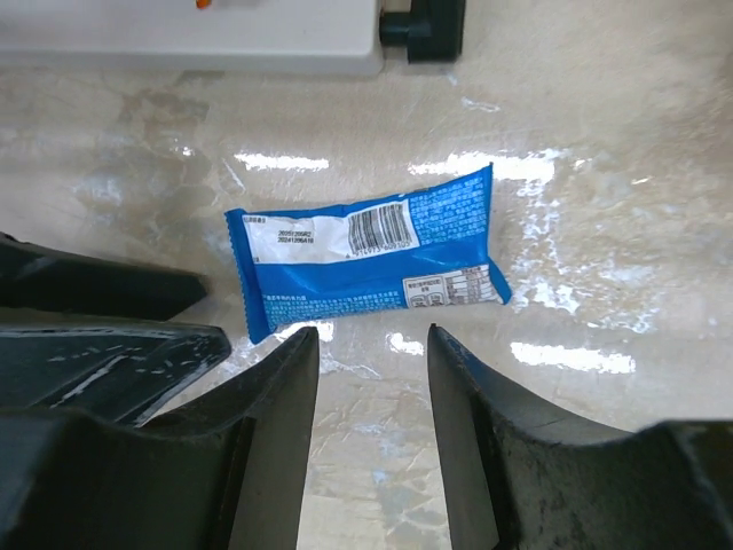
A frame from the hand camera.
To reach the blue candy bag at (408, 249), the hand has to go right.
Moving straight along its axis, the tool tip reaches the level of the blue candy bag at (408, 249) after 0.054 meters.
